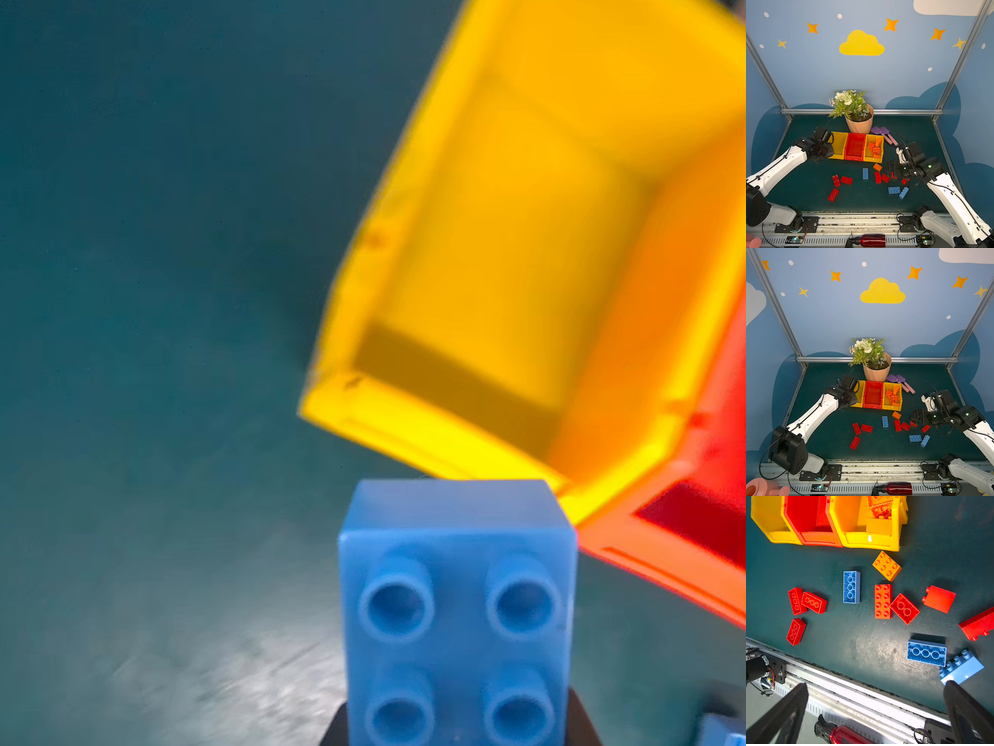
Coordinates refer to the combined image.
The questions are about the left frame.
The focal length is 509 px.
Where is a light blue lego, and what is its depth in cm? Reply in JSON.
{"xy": [458, 619], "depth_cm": 7.0}
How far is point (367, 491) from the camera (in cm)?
7.7
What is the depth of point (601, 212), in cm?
24.7
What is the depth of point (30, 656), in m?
0.209
